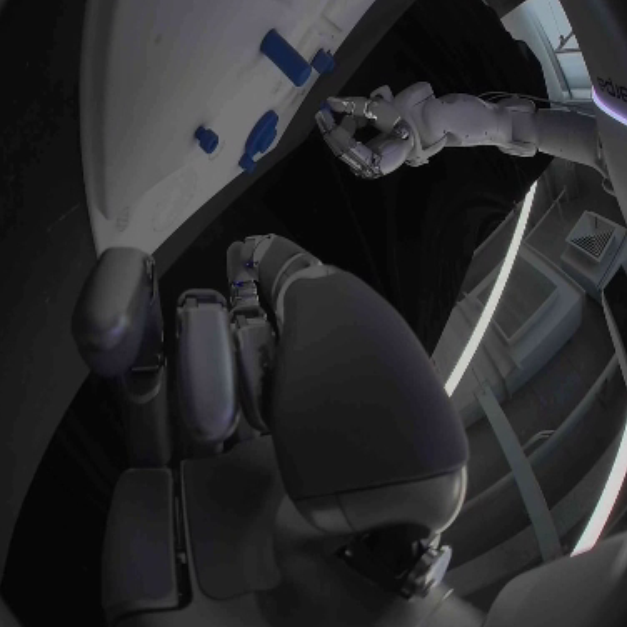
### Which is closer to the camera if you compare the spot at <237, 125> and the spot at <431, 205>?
The nearer one is the spot at <237, 125>.

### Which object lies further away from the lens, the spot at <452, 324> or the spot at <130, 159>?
The spot at <452, 324> is the farther one.

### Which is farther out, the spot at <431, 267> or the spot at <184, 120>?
The spot at <431, 267> is more distant.

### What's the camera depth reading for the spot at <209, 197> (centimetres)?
Approximately 25.8 cm.

